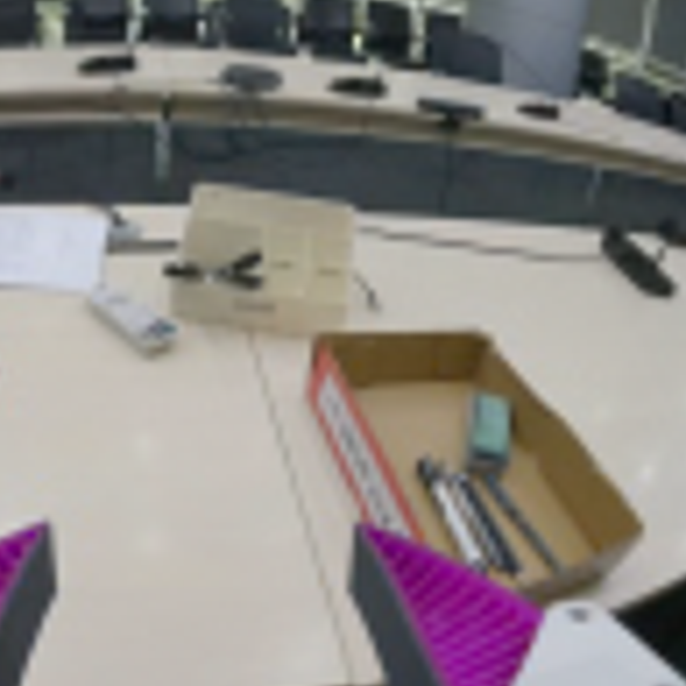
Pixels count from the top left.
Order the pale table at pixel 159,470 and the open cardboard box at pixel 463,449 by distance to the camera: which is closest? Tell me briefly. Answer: The pale table is nearer.
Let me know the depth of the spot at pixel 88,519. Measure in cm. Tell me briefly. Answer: The camera is 47.8cm from the spot at pixel 88,519.
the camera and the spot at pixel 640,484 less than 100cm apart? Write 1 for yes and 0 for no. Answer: 1
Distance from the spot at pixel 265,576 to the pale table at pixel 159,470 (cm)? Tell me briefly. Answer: Around 14.7cm, point to point.
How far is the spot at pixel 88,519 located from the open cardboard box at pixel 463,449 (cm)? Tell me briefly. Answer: Roughly 39.0cm.
